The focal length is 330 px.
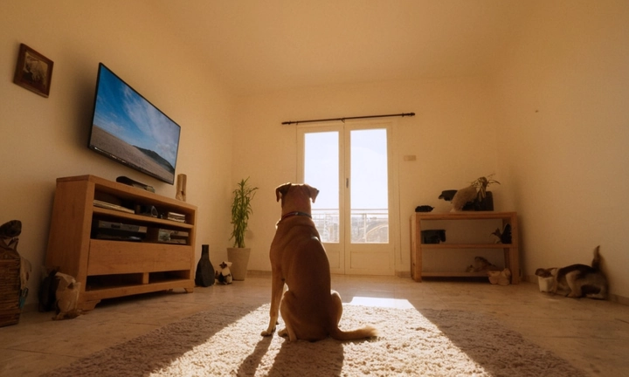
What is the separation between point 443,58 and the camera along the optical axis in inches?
172

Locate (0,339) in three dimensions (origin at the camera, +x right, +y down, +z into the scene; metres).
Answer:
(-1.29, 0.62, 1.34)

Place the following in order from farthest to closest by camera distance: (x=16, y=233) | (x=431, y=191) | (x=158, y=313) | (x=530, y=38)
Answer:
1. (x=431, y=191)
2. (x=530, y=38)
3. (x=158, y=313)
4. (x=16, y=233)

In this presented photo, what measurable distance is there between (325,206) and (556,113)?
2923mm

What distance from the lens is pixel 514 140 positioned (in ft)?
13.2

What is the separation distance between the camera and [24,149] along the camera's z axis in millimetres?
1956

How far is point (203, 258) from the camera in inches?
135

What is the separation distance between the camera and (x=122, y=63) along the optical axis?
9.34ft

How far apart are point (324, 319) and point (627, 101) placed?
2658mm

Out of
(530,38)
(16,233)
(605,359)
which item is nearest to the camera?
(605,359)

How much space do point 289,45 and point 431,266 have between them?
3.42m

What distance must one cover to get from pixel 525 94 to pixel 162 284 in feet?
13.9

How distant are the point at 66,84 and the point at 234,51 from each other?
230 cm

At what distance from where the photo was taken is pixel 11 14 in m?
1.90

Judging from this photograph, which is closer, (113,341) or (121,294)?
(113,341)

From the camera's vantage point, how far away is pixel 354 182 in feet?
15.9

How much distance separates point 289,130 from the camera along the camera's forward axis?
5.11 meters

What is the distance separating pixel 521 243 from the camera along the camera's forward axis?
3.98 metres

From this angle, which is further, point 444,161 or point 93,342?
point 444,161

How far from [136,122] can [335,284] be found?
8.00ft

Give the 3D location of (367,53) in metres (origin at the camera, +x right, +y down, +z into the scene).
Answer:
(0.68, -1.75, 4.24)

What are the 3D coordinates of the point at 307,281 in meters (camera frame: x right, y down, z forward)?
(-0.03, 0.37, 1.29)
